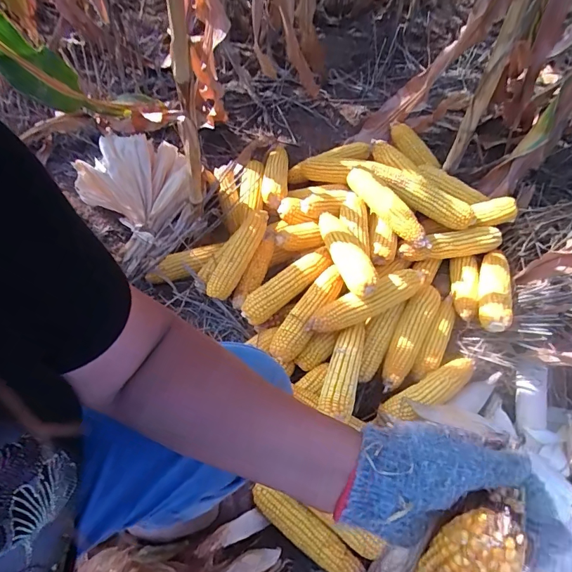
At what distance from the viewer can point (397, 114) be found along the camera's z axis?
1.061m

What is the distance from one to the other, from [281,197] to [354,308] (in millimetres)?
340

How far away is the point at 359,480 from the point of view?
287mm

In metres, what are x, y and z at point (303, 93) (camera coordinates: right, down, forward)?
(0.049, -0.547, 1.188)

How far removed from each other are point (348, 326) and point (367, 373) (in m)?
0.101

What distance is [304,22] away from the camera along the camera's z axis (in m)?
1.139

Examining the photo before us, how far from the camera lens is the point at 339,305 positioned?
763 millimetres

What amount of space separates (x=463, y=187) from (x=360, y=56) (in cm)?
68.0

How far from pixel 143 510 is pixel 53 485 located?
5.62 inches

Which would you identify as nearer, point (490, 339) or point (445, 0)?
point (490, 339)

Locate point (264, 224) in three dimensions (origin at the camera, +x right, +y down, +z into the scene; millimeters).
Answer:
(-46, -132, 898)

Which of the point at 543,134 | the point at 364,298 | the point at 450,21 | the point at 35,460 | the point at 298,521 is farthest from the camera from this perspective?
the point at 450,21

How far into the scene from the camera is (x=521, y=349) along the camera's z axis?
79.2 cm

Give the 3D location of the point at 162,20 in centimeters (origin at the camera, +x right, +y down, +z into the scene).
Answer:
(-43.9, -94.4, 149.1)

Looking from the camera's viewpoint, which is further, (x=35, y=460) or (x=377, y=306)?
(x=377, y=306)

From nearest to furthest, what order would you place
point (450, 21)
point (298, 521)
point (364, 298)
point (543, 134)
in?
point (298, 521) < point (364, 298) < point (543, 134) < point (450, 21)

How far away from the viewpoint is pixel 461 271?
885 millimetres

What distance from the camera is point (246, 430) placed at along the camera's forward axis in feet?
1.039

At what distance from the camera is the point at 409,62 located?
52.33 inches

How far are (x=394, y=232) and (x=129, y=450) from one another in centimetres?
66.1

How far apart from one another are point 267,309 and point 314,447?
49.8 centimetres

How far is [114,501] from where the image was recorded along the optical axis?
1.269 ft

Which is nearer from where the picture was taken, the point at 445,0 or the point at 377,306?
the point at 377,306
